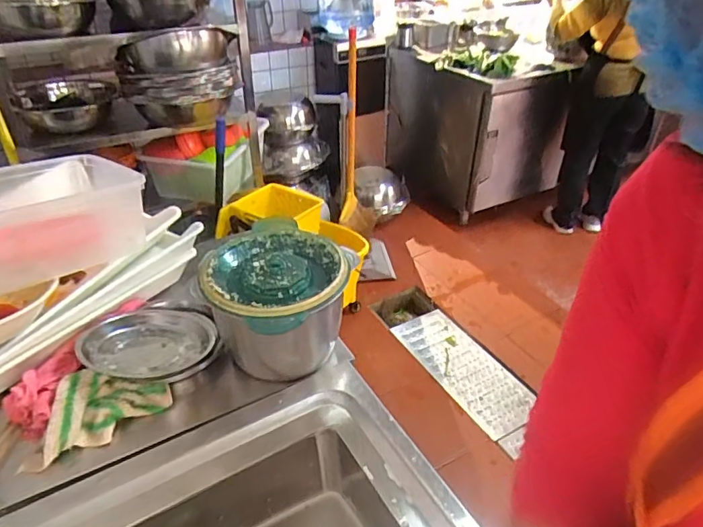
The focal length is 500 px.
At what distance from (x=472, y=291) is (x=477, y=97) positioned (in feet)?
3.388

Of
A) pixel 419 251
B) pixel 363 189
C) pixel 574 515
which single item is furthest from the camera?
pixel 363 189

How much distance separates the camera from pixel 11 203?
0.815 meters

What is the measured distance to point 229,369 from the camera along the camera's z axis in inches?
26.78

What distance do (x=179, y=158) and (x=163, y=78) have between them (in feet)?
1.051

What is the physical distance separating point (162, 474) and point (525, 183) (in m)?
2.621

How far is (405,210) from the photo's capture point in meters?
2.653

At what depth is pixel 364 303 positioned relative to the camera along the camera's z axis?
2103 millimetres

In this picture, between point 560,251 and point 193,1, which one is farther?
point 560,251

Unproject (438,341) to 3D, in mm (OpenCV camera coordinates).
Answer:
(329, 294, 1883)

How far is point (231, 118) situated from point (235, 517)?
151.7cm

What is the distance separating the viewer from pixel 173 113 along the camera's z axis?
1.605 m

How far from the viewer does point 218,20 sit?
6.195ft

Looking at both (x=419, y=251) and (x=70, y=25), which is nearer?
(x=70, y=25)

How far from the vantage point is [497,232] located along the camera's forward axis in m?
2.630

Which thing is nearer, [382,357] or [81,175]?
[81,175]

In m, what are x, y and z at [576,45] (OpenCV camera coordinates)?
(1.112, -1.079, 2.461)

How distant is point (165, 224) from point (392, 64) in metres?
2.276

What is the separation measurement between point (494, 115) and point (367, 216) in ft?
2.524

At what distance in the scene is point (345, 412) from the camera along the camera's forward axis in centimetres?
61.9

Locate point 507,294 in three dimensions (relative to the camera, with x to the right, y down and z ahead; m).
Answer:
(0.651, 0.131, 2.081)

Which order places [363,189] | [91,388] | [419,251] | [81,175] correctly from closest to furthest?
[91,388]
[81,175]
[419,251]
[363,189]

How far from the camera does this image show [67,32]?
1.445 m
